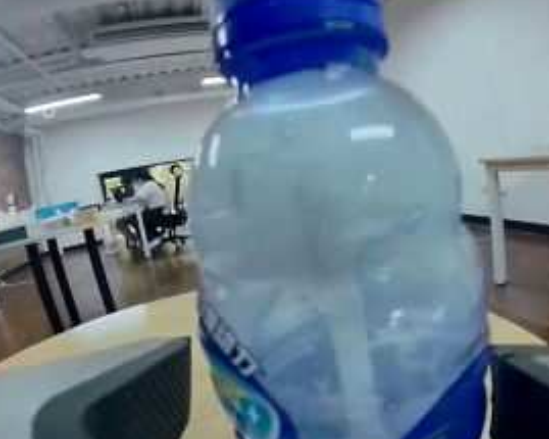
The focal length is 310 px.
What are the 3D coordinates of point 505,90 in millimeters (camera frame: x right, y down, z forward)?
(1766, -1005, 1870)

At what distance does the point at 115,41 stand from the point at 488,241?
4091 millimetres

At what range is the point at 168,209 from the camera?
159.12 inches

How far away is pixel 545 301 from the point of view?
114.9 centimetres

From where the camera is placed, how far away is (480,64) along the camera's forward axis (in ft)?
6.554

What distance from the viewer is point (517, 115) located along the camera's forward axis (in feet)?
5.999

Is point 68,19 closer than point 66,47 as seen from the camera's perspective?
Yes

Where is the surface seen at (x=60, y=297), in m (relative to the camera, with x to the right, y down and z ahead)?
(-2.047, 0.742, 2.750)

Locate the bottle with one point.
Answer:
(345, 335)

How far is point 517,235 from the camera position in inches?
77.74

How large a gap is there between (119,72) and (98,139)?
1.187 meters

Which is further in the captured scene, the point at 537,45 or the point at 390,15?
the point at 390,15

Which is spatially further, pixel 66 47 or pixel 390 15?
pixel 66 47

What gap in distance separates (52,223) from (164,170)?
3702 millimetres

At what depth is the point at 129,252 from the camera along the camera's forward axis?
14.450 feet

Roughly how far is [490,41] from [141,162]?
202.45 inches

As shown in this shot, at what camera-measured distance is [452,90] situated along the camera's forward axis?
93.86 inches

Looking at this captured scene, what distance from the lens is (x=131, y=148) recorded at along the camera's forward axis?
5.066 metres
